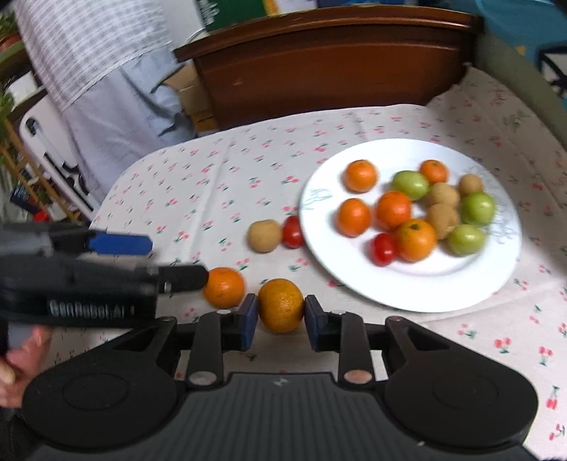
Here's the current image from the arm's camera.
Tell me the distance between the camera and the orange at <280, 305>. Use cm. Round it. Don't use digits. Answer: fourteen centimetres
How far are the white plate at <357, 287> and the orange at <280, 305> from each other? Use cm. Round it. Don't use digits. Answer: six centimetres
If I'm looking through this camera, how far away is the white plate at <357, 287>? Use cm. Round it. Don't use digits. Answer: seventeen centimetres
What is the distance between the spot at pixel <319, 28> and the spot at pixel <347, 438>, measured point to point? Use cm. Round it. Don't use digits. Answer: forty-two centimetres
Find the depth of the spot at pixel <319, 28>. Use cm. Round it. Don't use digits. Answer: twenty-eight centimetres
How far is the spot at pixel <347, 438> from where the picture was taken? Use cm. Round it. Don't use digits. Answer: four centimetres
Where along the depth axis is the spot at pixel <483, 133>, counting from the camera? Use cm. Round it. Don't use digits. Answer: twenty-three centimetres
